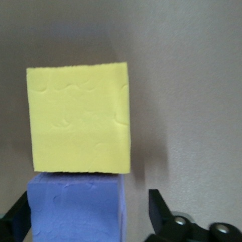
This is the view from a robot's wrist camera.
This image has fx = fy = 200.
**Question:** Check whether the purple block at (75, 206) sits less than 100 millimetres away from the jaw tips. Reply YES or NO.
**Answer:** YES

